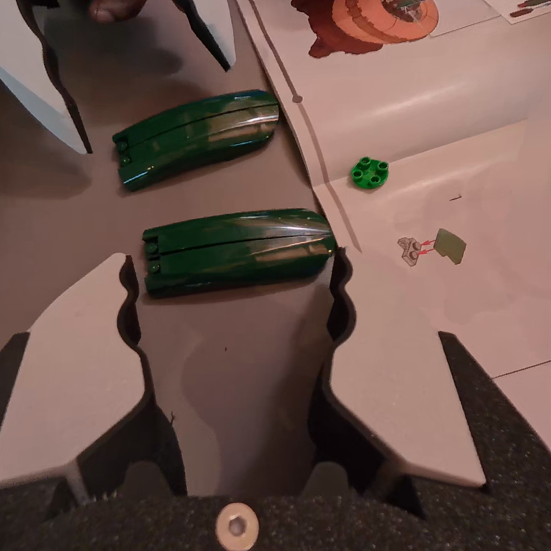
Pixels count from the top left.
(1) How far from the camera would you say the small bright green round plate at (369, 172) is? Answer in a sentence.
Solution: It's 16.7 centimeters away.
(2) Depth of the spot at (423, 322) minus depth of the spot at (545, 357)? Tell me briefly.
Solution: Close to -5.0 centimeters.
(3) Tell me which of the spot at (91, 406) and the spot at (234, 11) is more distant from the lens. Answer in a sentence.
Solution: The spot at (234, 11) is deeper.
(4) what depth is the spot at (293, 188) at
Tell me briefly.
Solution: 17.0 centimeters from the camera.
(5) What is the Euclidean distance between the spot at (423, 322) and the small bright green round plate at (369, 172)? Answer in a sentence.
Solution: I'd say 9.2 centimeters.
